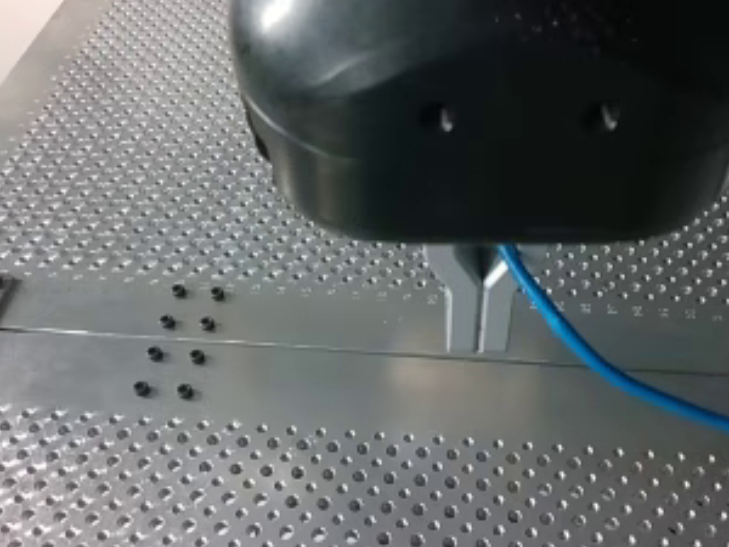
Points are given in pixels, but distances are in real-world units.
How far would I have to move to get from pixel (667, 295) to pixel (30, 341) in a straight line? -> 482 millimeters.
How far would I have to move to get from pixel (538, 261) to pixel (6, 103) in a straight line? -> 544 millimeters.
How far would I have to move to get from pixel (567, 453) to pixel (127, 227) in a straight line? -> 402 millimeters.
